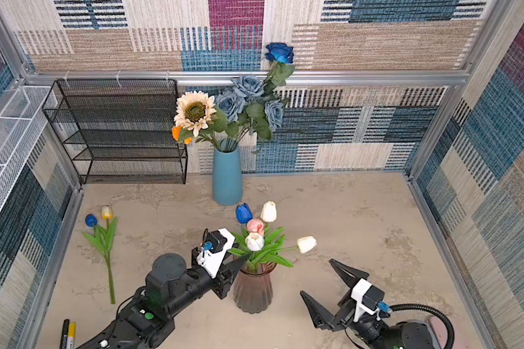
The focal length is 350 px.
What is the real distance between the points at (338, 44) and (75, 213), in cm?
93.9
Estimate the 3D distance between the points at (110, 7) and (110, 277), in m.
0.690
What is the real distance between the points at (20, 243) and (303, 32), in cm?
92.9
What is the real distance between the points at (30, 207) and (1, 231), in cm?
14.5
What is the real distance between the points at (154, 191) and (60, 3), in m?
0.580
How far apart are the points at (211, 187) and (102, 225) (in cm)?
36.2
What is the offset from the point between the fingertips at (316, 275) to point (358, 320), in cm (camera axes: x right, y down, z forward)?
6.9, 7.7, -5.1
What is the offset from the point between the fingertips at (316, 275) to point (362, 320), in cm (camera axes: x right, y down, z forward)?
7.4, 7.5, -5.2
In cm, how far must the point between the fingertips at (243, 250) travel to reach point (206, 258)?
13.4
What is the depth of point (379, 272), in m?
1.000
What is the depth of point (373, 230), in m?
1.115
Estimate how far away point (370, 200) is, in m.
1.178
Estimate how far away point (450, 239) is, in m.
1.097
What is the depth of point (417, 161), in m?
1.239
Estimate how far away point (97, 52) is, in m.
0.921
